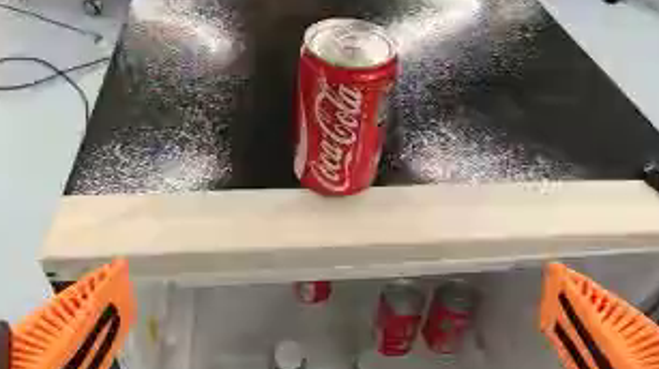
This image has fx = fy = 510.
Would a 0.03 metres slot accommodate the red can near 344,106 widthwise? no
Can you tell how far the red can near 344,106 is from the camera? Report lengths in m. That's 0.296 metres.
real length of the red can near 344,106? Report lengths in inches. I make the red can near 344,106 about 4.3 inches.
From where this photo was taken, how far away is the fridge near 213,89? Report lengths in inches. About 16.8 inches from the camera.
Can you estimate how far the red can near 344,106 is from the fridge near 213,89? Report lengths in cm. About 17.1 centimetres.
